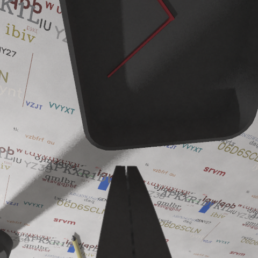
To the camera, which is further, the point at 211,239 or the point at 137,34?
the point at 211,239

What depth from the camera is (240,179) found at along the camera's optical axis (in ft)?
1.05

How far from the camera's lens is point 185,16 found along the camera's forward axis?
0.651 feet

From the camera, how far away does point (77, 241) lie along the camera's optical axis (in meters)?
0.36

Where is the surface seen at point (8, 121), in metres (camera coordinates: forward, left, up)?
(0.240, 0.129, 0.008)

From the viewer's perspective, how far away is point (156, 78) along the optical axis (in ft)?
0.74

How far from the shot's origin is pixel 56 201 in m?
0.31

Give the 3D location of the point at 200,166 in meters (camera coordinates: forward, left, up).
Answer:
(0.301, -0.092, -0.049)

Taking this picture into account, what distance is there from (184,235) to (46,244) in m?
0.23

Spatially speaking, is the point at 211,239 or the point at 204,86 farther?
the point at 211,239

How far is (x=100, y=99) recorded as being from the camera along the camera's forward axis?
0.23 metres

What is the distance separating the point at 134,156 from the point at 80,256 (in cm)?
22.4

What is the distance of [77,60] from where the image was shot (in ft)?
0.59

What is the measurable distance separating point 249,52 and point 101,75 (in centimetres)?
13.5

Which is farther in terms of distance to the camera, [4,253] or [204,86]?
[4,253]

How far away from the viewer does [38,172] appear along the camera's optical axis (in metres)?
0.28

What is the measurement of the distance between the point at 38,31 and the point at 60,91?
57 mm

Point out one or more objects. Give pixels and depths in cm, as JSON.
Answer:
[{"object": "hex key", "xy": [148, 39], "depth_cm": 20.3}, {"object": "tray", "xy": [172, 71], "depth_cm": 22.4}, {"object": "pen", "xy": [76, 247], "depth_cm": 36.3}]
